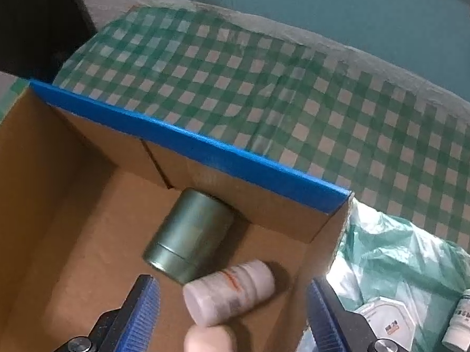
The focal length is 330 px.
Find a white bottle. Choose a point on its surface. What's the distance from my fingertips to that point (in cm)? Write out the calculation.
Where the fingertips would meet: pixel (234, 291), depth ≈ 12.9 cm
White bottle: pixel (217, 297), depth ≈ 20.5 cm
Forward = object depth - fingertip depth = 20.5 - 12.9 = 7.6 cm
Right of the fingertips ≈ -1.0 cm
Down from the fingertips ≈ 2.5 cm
Distance = √(forward² + right² + down²) = √(7.6² + (-1.0)² + 2.5²) = 8.1 cm
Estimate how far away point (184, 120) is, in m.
0.702
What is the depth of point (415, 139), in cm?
64.1
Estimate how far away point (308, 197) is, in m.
0.162
